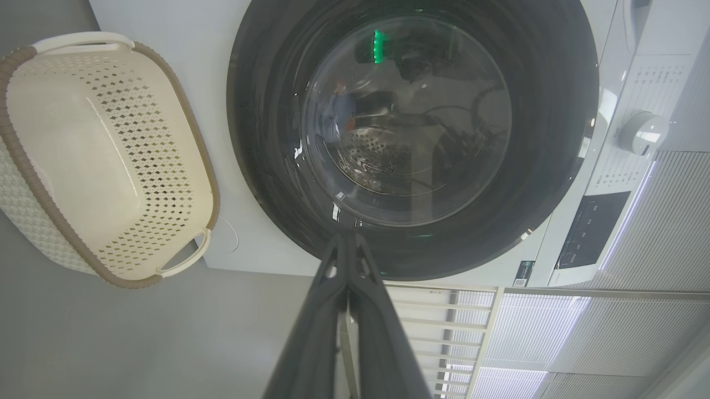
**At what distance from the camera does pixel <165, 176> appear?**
17.7 inches

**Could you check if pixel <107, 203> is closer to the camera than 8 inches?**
No

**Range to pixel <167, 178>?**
17.7 inches

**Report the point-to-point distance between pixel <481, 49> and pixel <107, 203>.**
22.8 inches

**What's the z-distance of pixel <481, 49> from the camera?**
12.6 inches

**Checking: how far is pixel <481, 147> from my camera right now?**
14.4 inches

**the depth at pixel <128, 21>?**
14.1 inches

